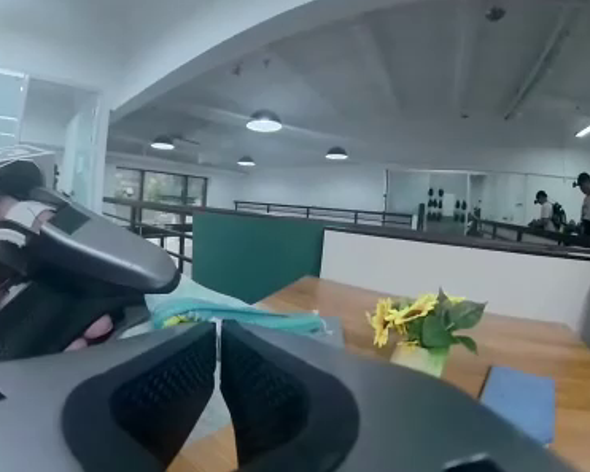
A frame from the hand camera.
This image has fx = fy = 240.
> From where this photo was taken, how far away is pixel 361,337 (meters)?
0.59
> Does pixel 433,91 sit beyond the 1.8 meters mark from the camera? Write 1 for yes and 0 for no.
1
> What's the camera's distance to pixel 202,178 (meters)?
5.04
